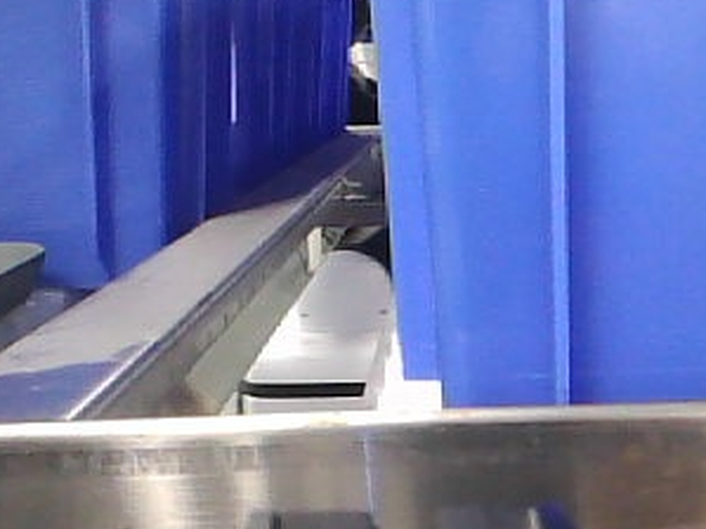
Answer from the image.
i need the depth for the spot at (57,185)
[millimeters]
Approximately 497mm.
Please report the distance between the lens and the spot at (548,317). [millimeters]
Roughly 248mm from the viewpoint.
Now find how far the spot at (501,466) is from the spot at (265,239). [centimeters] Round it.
Estimated: 29cm.
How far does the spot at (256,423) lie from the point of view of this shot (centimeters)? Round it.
Maybe 24cm.
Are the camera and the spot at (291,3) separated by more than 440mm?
yes
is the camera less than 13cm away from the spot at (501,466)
no
